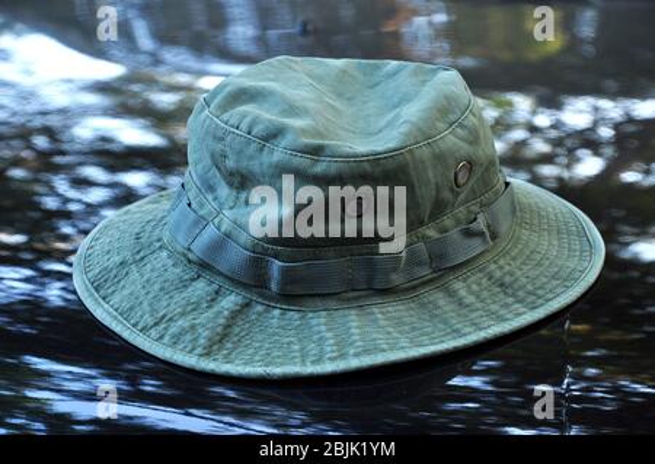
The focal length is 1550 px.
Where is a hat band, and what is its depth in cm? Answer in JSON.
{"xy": [338, 268], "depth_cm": 88.3}
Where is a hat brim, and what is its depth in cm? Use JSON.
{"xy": [339, 333], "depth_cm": 86.8}
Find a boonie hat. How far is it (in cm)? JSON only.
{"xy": [335, 227], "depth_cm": 87.8}
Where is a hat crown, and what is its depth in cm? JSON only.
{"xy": [341, 141], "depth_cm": 90.6}
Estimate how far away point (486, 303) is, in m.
0.90
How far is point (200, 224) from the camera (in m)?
0.93
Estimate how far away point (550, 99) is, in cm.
114.1
